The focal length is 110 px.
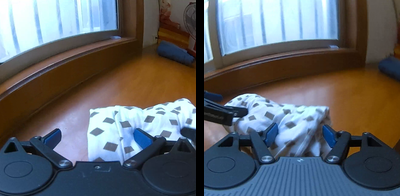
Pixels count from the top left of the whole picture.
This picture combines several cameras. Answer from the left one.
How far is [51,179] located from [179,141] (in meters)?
0.097

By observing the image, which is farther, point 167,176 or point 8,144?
point 8,144

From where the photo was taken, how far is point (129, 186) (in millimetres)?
39

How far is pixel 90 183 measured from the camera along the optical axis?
0.042m

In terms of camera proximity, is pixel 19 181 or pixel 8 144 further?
pixel 8 144

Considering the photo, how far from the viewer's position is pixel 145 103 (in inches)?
10.72

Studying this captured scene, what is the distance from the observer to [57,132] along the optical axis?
11.8 cm

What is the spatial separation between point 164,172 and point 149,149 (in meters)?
0.027

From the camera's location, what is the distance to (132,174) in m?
0.046

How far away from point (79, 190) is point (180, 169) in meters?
0.056

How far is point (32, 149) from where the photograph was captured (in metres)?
0.076

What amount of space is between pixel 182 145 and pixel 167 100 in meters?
0.243

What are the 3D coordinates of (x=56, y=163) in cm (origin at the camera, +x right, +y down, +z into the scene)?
(-2.5, 3.8, 5.4)

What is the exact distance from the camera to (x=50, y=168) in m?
0.048

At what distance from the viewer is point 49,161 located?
5.7cm

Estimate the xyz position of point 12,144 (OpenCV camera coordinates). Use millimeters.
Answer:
(-74, 39, 69)
